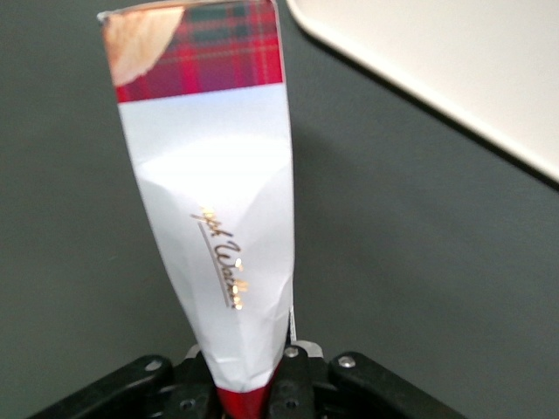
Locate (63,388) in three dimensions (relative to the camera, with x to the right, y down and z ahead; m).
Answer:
(-0.162, 0.130, 0.250)

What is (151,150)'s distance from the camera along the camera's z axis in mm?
65

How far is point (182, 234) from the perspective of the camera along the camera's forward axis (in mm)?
67

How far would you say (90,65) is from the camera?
19.6 centimetres

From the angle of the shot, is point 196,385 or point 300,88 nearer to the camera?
point 196,385

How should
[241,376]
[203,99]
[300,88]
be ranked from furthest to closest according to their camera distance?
[300,88] > [241,376] > [203,99]

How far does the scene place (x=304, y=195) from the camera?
207mm

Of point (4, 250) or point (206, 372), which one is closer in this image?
point (206, 372)

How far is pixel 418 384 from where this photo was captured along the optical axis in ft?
0.75

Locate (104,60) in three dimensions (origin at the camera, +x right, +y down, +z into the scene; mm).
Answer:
(-103, -89, 196)

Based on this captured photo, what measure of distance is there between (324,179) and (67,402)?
15.8cm

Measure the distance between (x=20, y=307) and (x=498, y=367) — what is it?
1.082 ft

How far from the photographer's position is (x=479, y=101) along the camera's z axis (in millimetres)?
187

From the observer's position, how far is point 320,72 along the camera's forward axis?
190mm

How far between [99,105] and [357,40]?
15.4 cm

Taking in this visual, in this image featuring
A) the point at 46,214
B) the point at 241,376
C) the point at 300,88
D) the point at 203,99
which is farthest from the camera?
the point at 46,214

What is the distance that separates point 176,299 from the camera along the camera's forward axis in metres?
0.23

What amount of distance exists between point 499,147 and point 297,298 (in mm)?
152

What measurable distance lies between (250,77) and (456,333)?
22.4 centimetres

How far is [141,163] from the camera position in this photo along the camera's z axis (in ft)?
0.21

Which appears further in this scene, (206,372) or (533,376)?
(533,376)

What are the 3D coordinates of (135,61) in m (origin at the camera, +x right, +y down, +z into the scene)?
(-0.026, -0.028, 0.061)

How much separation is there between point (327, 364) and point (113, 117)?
0.18m
